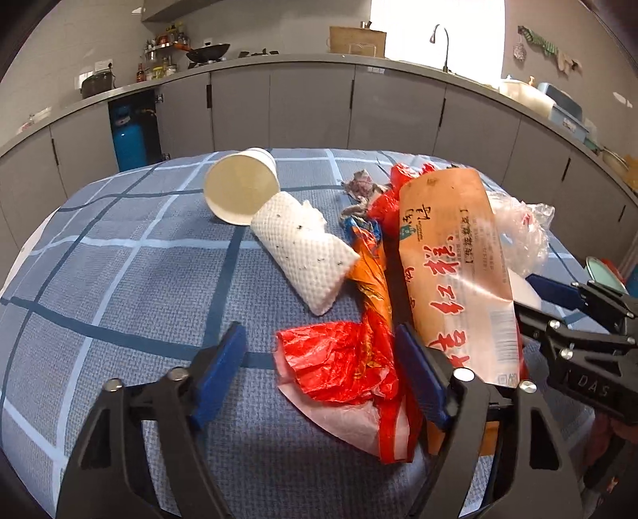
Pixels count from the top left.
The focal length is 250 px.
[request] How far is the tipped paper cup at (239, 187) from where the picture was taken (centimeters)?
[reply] 20.6 centimeters
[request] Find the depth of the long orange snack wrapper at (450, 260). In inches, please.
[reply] 4.8 inches
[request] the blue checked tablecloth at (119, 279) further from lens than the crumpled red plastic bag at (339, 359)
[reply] Yes
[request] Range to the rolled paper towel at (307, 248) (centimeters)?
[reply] 15.8 centimeters
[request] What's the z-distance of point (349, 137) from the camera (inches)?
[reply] 43.2 inches
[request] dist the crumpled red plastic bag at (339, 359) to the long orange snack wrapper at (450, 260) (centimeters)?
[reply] 8.0 centimeters
